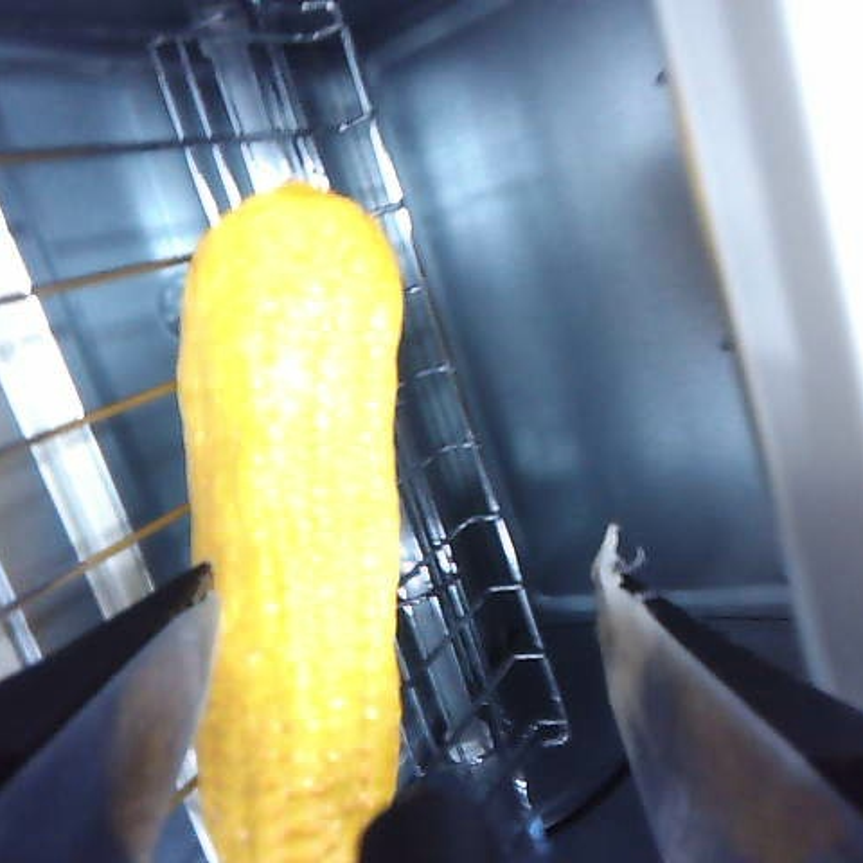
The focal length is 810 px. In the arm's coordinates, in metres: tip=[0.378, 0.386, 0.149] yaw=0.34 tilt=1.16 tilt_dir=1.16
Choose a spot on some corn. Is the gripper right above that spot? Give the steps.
Corn: pixel (293, 522)
Where the gripper would land: (412, 585)
Offset right in the picture ≈ -0.006 m
Offset up in the picture ≈ 0.012 m
Picture right, in the arm's axes = (cos(yaw), sin(yaw)) = (cos(0.34), sin(0.34)) = (0.943, 0.333)
Picture up, in the arm's axes = (-sin(yaw), cos(yaw)) = (-0.333, 0.943)
Move = offset right × picture right + offset up × picture up = -0.006 × (0.943, 0.333) + 0.012 × (-0.333, 0.943) = (-0.010, 0.009) m
Target = tip + move = (0.378, 0.386) + (-0.010, 0.009) = (0.368, 0.395) m
Distance to move = √((-0.010)² + 0.009²) = 0.013 m
Lined up (within 0.02 m)? 0.013 < 0.02, so yes
